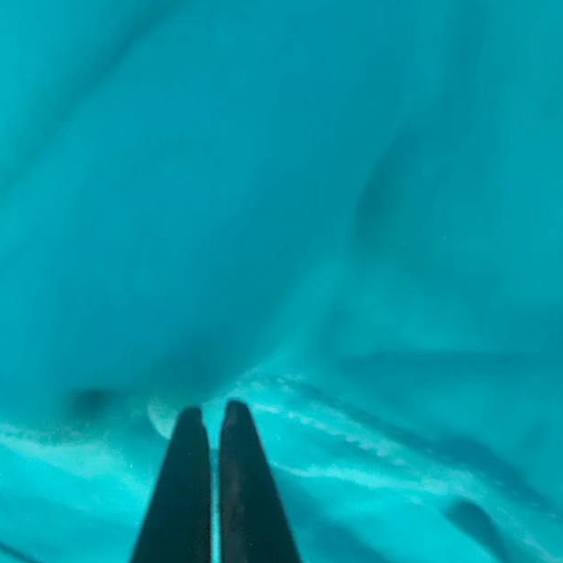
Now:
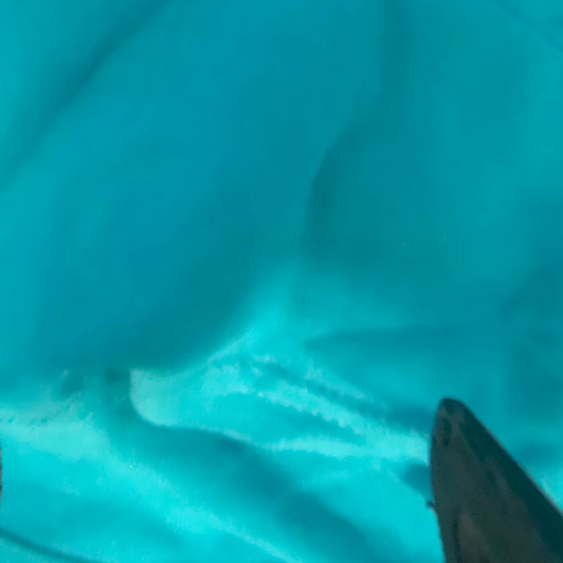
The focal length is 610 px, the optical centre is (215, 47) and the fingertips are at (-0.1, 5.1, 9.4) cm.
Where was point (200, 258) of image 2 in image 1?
[235, 266]
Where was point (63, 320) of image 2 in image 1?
[79, 328]
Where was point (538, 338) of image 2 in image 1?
out of view
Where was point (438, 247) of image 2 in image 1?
[503, 264]
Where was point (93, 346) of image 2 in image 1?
[110, 359]
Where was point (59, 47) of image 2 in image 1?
[83, 28]
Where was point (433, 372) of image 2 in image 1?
[488, 401]
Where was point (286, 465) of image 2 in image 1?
[314, 492]
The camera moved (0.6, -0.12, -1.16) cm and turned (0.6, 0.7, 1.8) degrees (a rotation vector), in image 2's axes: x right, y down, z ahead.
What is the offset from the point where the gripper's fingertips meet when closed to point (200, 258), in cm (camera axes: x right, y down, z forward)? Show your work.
Same point in image 1: (235, 266)
Lens distortion: small
Without the rotation = (235, 266) rotated by (-0.6, -0.7, -1.8) degrees = (235, 273)
Parallax in x = 235 - 200 = 35 px
Pixels from centre = 235 - 215 = 20 px
Depth = (focal length × move right - pixels from centre × move ahead) / parallax = (610 × 0.6 - 20 × (-1.16)) / 35 = (366 - (-23.2)) / 35 = 389.2 / 35 = 11.1 cm
Right of the camera ≈ -0.3 cm
Down from the camera ≈ 3.6 cm
From the fingertips = (right, down, depth) - fingertips = (-0.3, 3.6, 11.1) - (-0.1, 5.1, 9.4) = (-0.2, -1.5, 1.7) cm
Between the fingers? no
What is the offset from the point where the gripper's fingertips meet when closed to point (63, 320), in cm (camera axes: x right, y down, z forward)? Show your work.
Same point in image 1: (79, 328)
Lens distortion: small
Without the rotation = (79, 328) rotated by (-0.6, -0.7, -1.8) degrees = (80, 341)
Parallax in y = 341 - 320 = 21 px
Pixels from centre = 341 - 47 = 294 px
Depth = (focal length × move down - pixels from centre × move ahead) / parallax = (610 × (-0.12) - 294 × (-1.16)) / 21 = (-73.2 - (-341.04)) / 21 = 267.84 / 21 = 12.8 cm
Right of the camera ≈ -3.2 cm
Down from the camera ≈ 5.3 cm
From the fingertips = (right, down, depth) - fingertips = (-3.2, 5.3, 12.8) - (-0.1, 5.1, 9.4) = (-3.1, 0.2, 3.4) cm
Between the fingers? no
